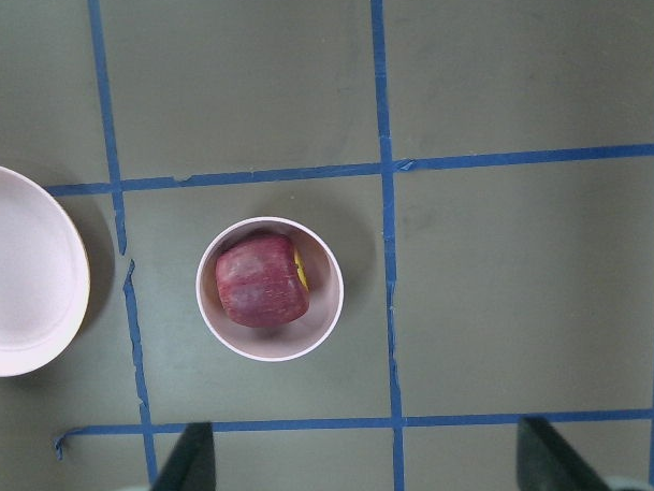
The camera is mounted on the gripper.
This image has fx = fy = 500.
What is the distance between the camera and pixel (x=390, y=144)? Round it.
Its depth is about 43 centimetres.
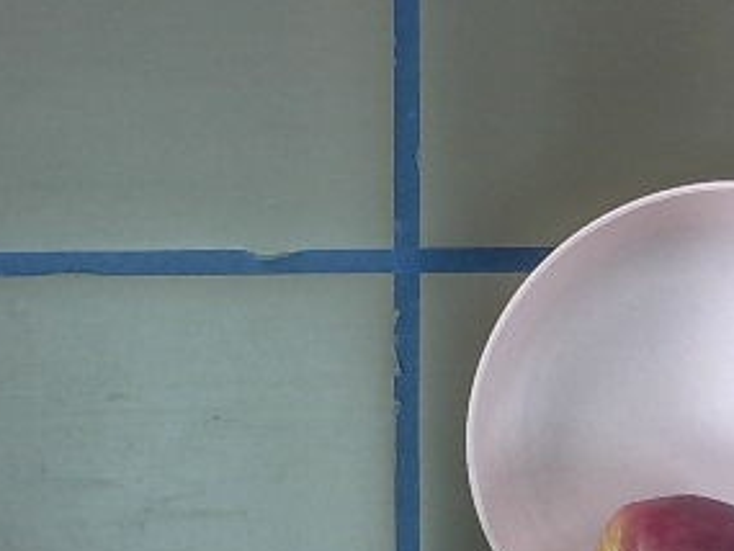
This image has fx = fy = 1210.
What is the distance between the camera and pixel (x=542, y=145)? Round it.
Its depth is about 47 centimetres.
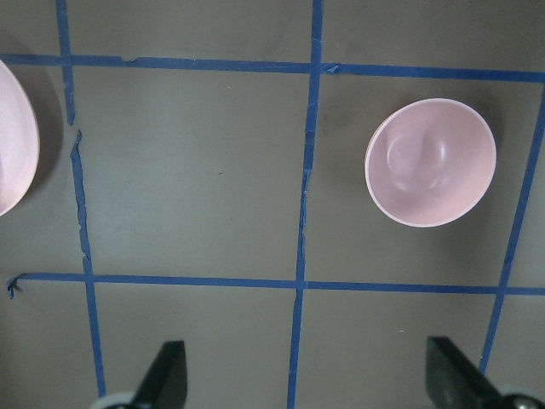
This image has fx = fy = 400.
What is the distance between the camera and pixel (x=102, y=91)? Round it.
Its depth is about 39 centimetres.
